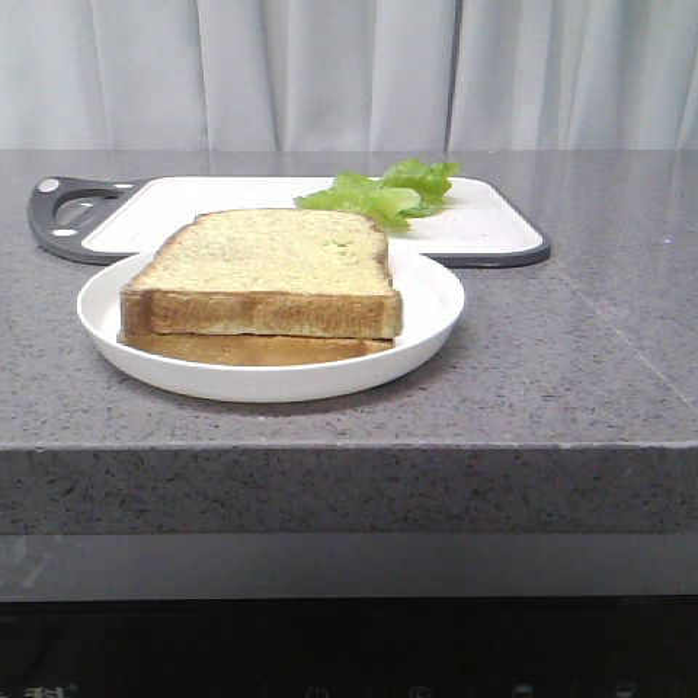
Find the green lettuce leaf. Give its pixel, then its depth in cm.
(418, 188), 53.4 cm
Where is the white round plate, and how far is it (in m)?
(428, 295), 0.375 m
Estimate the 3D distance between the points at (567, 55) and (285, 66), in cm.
33.3
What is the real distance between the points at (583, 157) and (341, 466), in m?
0.719
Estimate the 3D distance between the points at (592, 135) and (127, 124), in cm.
54.6
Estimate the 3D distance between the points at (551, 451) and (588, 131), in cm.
69.1
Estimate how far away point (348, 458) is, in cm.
26.1
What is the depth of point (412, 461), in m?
0.261
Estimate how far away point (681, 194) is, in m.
0.862
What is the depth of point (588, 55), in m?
0.804
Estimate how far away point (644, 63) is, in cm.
85.4
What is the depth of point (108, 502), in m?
0.268
